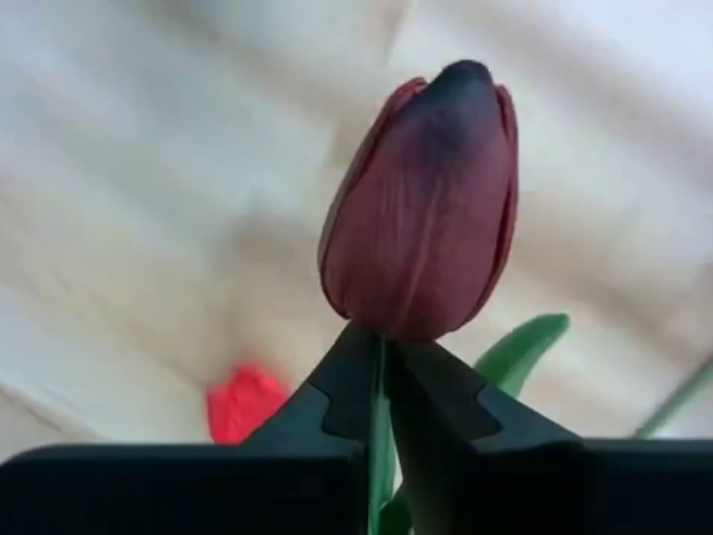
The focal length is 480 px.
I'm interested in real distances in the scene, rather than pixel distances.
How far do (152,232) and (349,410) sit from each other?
18.8 centimetres

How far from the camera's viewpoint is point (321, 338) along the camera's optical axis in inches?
9.21

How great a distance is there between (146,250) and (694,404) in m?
0.285

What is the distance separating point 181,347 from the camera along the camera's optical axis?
230 millimetres

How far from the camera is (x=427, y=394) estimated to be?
2.88 inches

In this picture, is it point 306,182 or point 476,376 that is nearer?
point 476,376

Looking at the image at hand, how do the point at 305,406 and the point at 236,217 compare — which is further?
the point at 236,217

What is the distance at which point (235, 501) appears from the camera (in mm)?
34

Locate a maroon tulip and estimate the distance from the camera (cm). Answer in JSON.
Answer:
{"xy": [424, 208], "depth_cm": 8.7}

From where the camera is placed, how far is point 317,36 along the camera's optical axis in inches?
8.64

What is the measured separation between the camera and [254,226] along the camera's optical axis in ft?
0.743

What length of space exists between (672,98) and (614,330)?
0.379ft

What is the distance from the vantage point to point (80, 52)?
0.213 m

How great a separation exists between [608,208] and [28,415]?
0.299 meters

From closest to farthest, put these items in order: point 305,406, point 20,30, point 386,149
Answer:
point 305,406 → point 386,149 → point 20,30

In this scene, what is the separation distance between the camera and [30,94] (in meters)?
0.214

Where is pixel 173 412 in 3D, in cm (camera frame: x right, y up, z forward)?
(-9.0, -7.1, 23.3)

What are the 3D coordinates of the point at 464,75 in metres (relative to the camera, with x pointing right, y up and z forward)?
(0.020, 0.035, 0.089)
